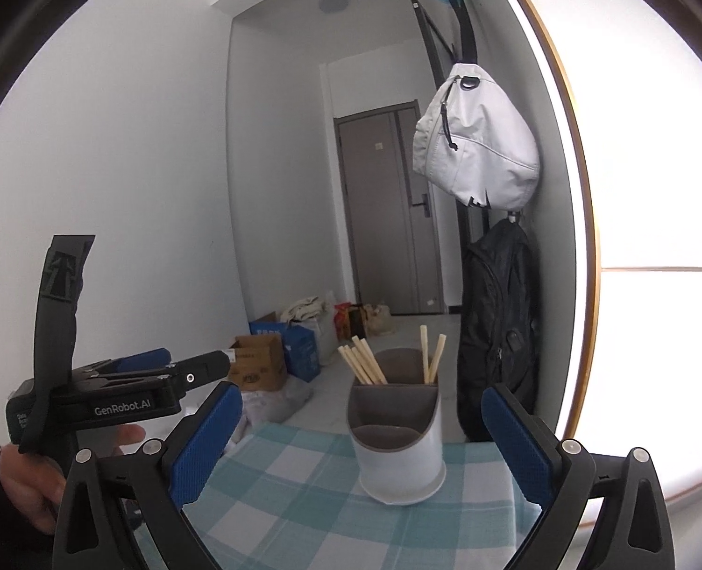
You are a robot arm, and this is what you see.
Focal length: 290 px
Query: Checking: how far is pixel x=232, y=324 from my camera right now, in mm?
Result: 1395
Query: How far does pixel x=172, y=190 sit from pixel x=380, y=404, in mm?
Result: 1261
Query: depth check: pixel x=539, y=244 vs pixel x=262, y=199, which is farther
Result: pixel x=262, y=199
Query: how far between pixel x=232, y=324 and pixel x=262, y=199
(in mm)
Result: 815
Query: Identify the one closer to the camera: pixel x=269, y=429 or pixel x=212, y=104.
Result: pixel x=269, y=429
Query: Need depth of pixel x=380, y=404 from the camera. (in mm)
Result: 327
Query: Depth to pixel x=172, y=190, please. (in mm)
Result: 1068
